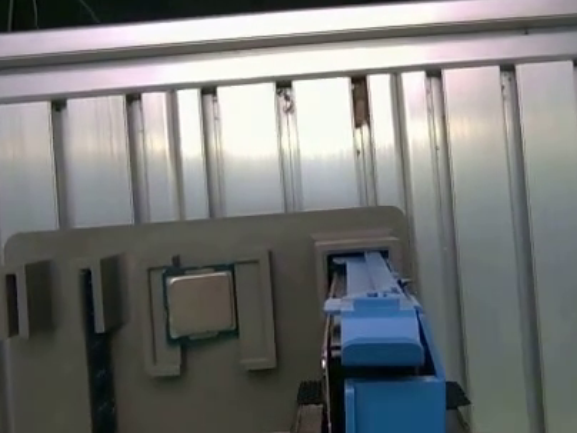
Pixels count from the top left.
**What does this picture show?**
It shows a blue gripper over a grey fixture plate that holds a square silver chip, all on a slatted metal surface.

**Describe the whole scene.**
A grey plate with raised holders lies on a ribbed silver metal surface, and a square silver chip with a green edge sits between two of the holders. A blue gripper reaches in from the bottom right. The area beyond the metal surface is dark.

**Using depth, how far is the square silver processor chip at (202, 300) from the surface at (523, 15)?**
22.4 cm.

**Say how far the grey fixture at (59, 255) is from the surface at (154, 226).**
5.1 cm.

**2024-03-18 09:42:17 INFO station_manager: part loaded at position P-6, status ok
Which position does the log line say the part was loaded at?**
The part was loaded at position P-6.

**Tell me if the surface at (574, 136) is nearer to the camera than 10 cm.**
No.

